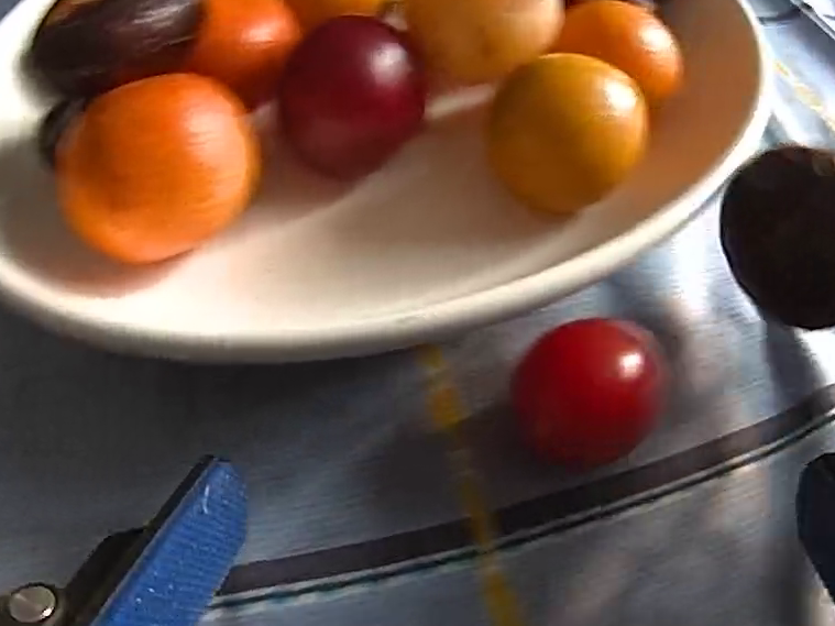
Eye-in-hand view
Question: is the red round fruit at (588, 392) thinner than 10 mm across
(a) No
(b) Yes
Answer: a

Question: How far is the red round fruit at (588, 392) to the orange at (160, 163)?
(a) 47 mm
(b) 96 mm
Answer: b

